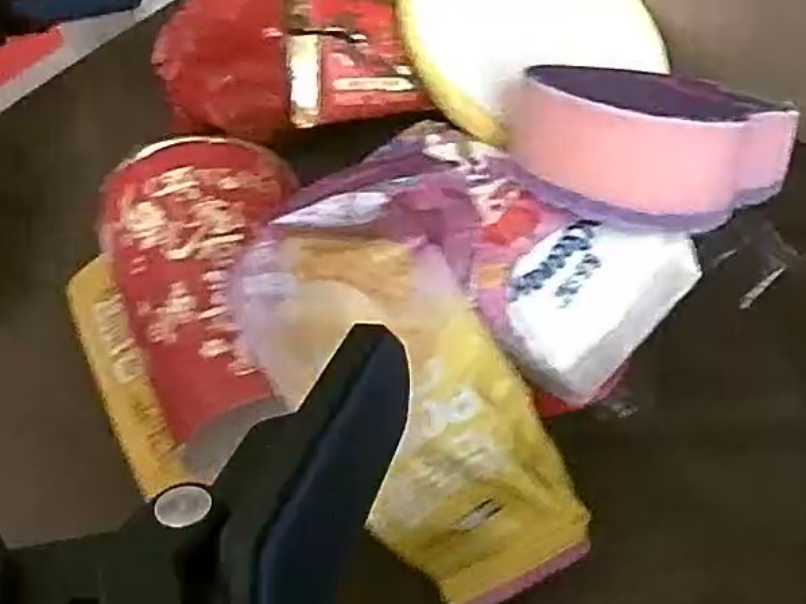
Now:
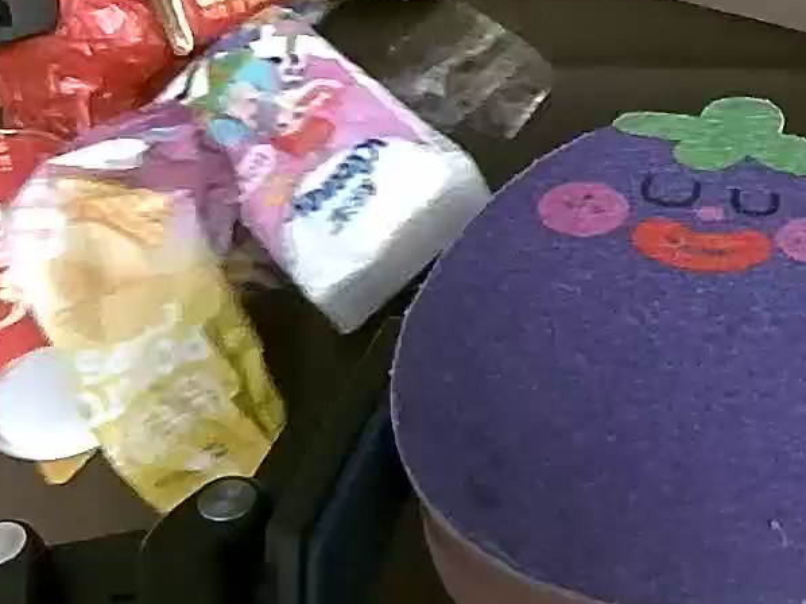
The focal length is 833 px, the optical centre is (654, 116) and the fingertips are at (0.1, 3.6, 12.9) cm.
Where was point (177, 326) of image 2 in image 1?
[441, 385]
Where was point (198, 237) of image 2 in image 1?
[451, 287]
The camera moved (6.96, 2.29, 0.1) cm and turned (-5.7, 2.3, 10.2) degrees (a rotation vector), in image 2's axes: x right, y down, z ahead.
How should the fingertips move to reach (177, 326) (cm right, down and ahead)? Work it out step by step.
Same point in image 1: (441, 385)
Lens distortion: too large to triangulate
Depth ~ 17.5 cm
Right of the camera ~ -11.7 cm
Down from the camera ~ 5.2 cm
From the fingertips = (right, down, depth) - fingertips = (-11.7, 5.2, 17.5) - (0.1, 3.6, 12.9) = (-11.8, 1.6, 4.6) cm
Between the fingers? no
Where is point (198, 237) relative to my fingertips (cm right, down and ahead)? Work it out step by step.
Same point in image 1: (451, 287)
Lens distortion: too large to triangulate
Depth ~ 18.6 cm
Right of the camera ~ -11.5 cm
Down from the camera ~ 3.1 cm
From the fingertips = (right, down, depth) - fingertips = (-11.5, 3.1, 18.6) - (0.1, 3.6, 12.9) = (-11.6, -0.5, 5.7) cm
Between the fingers? no
